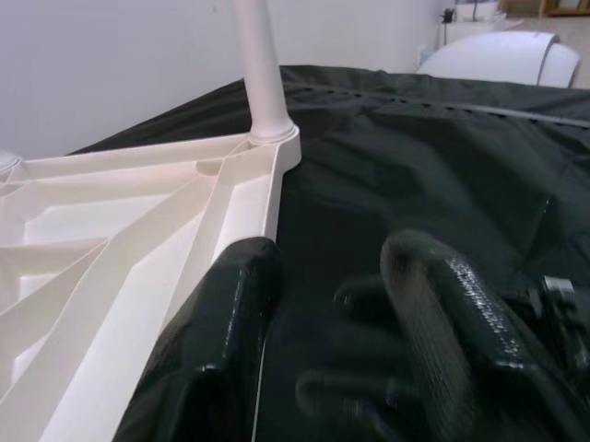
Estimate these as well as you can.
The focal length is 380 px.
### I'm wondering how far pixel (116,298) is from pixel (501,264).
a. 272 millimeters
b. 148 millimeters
a. 272 millimeters

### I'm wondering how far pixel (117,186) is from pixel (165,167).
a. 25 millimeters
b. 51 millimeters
b. 51 millimeters

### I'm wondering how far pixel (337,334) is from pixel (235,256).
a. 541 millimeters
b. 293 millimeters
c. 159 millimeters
c. 159 millimeters

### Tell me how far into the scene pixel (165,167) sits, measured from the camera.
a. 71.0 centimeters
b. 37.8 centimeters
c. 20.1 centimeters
b. 37.8 centimeters

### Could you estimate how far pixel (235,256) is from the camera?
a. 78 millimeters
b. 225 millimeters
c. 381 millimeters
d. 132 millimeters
a. 78 millimeters

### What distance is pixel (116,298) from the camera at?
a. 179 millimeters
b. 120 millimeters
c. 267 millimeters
c. 267 millimeters

